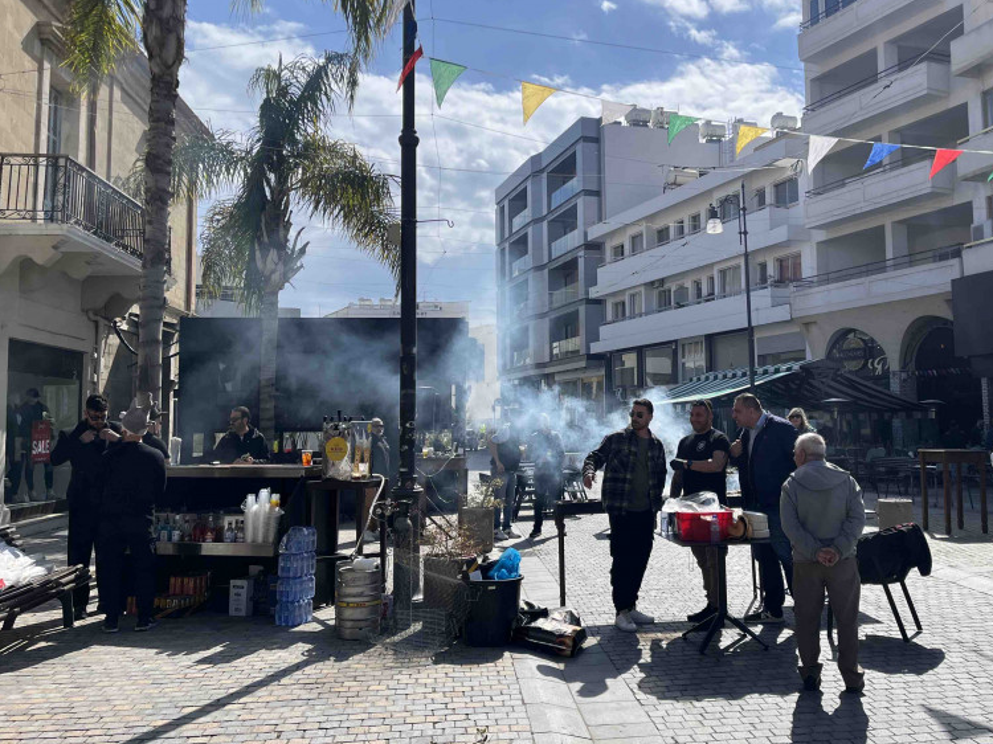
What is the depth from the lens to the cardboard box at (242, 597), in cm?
728.9
